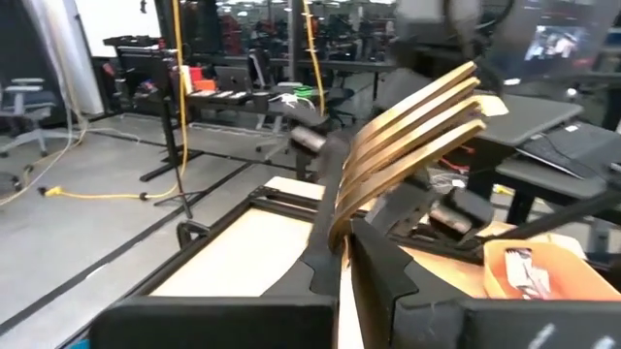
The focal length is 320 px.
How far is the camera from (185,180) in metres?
2.843

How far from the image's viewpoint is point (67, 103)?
3783 mm

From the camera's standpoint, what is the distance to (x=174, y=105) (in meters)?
2.435

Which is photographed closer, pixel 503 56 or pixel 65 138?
pixel 503 56

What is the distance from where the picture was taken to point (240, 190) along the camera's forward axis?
2.680 meters

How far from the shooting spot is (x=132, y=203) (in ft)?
8.189

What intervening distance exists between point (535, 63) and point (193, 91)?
7.139 feet

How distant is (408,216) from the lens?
9.54 inches

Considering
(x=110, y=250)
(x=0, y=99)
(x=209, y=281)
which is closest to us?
(x=209, y=281)

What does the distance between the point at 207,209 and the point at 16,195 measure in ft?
5.502

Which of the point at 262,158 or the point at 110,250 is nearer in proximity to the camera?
the point at 110,250

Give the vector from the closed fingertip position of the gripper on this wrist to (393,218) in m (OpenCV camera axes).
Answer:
(0.052, 0.013, 0.136)

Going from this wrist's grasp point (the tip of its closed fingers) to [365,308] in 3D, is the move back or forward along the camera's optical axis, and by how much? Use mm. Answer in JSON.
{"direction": "back", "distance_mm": 30}

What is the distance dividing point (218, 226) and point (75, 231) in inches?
81.82

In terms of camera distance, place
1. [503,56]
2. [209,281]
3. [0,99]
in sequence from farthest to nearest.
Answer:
[0,99], [503,56], [209,281]

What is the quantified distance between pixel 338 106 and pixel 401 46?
3.606 meters

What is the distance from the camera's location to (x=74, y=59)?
4.146m

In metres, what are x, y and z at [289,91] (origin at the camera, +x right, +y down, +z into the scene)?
(-0.181, -0.652, 2.376)

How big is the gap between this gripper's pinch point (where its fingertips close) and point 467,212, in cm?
16.9

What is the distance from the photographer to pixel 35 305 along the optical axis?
5.229 ft

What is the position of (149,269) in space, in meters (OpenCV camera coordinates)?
(-0.956, 0.534, 1.822)

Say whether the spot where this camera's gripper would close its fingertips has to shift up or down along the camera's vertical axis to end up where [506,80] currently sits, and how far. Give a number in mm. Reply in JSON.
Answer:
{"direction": "up", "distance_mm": 273}

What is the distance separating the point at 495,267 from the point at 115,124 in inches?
194.76

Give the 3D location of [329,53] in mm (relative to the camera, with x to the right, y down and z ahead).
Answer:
(179, -1399, 3534)

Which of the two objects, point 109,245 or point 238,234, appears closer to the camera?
point 238,234

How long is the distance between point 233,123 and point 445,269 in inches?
149.93

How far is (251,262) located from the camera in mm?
602
